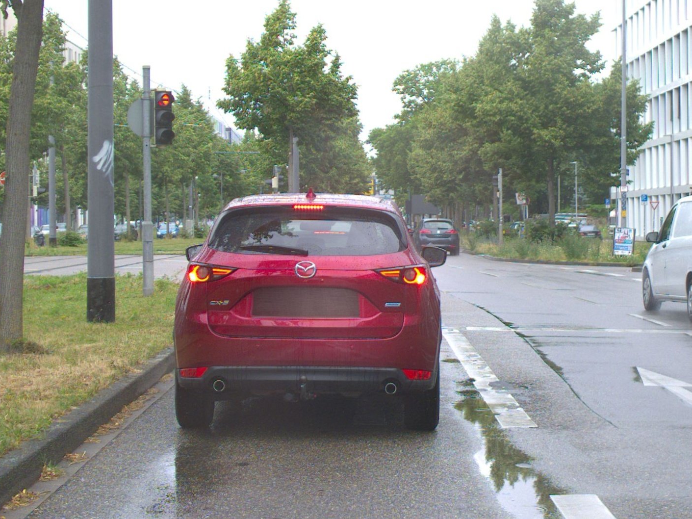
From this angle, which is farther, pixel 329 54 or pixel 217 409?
pixel 329 54

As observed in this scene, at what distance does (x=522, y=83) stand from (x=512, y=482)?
59.5m

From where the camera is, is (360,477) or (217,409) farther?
(217,409)

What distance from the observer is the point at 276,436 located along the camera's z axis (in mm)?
11371

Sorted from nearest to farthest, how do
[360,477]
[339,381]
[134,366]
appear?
1. [360,477]
2. [339,381]
3. [134,366]

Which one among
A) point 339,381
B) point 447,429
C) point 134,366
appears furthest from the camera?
point 134,366

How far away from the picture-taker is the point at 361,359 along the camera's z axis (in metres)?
10.9

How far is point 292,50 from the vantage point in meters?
69.3

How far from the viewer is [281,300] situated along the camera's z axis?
1106 cm

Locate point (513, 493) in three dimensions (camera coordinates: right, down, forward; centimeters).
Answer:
(93, 130, 938)

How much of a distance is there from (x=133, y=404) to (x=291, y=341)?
210 centimetres

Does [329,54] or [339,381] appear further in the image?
[329,54]

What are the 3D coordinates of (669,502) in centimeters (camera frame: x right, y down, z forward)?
(173, 129, 900)

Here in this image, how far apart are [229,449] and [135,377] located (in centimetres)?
294

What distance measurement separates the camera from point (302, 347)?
1094 centimetres

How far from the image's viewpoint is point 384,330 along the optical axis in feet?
36.1

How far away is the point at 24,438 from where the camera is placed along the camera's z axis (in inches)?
392

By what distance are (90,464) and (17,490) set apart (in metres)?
1.52

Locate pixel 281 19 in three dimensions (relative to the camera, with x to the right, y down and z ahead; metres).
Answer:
(-2.73, -10.03, 70.78)

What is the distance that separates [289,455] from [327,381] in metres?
0.53

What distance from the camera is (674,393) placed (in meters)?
14.5

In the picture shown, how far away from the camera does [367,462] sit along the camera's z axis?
1044 centimetres

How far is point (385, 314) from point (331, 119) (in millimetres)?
59648
